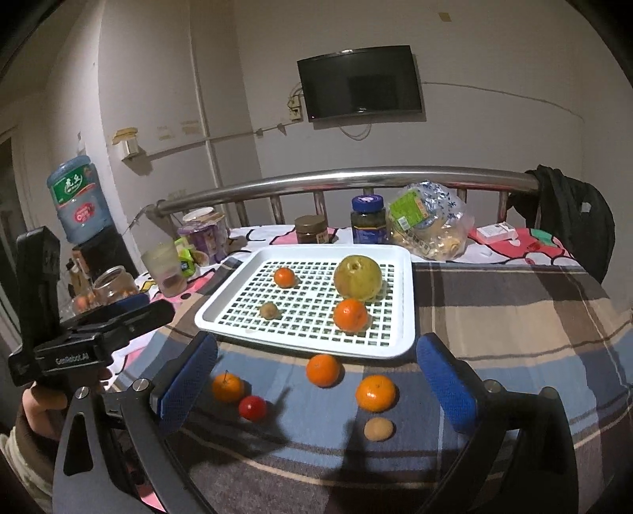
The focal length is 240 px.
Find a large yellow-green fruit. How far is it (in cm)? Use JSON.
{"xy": [358, 277], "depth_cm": 32.4}
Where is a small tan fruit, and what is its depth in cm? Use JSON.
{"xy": [379, 429], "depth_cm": 18.2}
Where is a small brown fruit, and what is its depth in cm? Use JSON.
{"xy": [269, 310], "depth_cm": 34.8}
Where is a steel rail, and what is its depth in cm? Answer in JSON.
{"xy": [356, 176], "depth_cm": 61.7}
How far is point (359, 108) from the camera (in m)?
1.303
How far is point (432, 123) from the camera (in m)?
1.256
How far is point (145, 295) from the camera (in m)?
0.225
